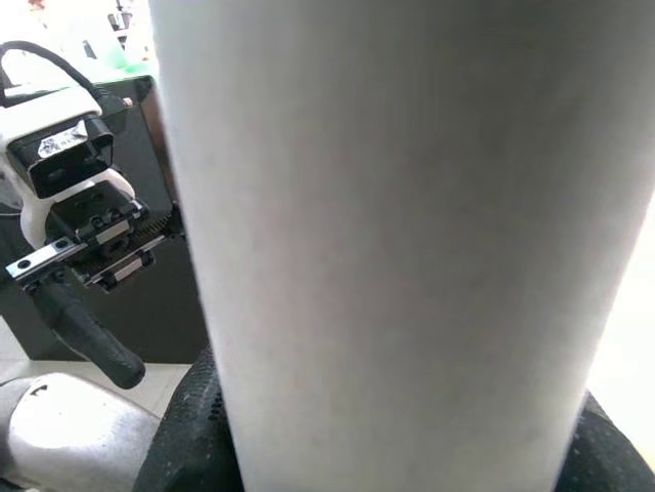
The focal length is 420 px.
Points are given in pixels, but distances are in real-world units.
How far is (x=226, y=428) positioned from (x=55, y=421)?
0.290m

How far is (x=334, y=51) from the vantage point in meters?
0.041

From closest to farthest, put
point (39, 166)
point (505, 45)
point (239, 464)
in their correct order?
1. point (505, 45)
2. point (239, 464)
3. point (39, 166)

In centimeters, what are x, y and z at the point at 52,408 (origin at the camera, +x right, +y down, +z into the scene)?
(-19.1, 11.6, 28.7)

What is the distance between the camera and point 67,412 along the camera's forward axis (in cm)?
28.6

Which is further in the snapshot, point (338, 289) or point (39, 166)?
point (39, 166)

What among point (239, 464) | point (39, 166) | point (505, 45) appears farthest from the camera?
point (39, 166)

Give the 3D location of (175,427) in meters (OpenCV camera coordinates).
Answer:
(-0.023, 0.028, 0.063)

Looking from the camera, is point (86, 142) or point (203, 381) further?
point (86, 142)

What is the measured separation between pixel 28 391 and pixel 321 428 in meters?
0.328

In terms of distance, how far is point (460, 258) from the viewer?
0.047 metres

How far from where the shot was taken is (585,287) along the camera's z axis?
52 mm

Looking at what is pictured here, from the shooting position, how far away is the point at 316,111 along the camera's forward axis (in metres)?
0.043

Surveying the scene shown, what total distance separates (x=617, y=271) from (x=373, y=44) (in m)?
0.042

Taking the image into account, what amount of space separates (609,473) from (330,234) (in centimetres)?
5.4

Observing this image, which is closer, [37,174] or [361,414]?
[361,414]

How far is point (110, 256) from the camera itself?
0.232 meters

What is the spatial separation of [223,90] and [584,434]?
0.071m

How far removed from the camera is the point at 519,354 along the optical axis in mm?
53

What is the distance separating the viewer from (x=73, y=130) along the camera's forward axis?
7.84 inches

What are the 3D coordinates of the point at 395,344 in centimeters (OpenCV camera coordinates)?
(0.8, 1.3, 5.2)

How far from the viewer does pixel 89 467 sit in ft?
0.890

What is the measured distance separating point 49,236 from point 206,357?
195 mm
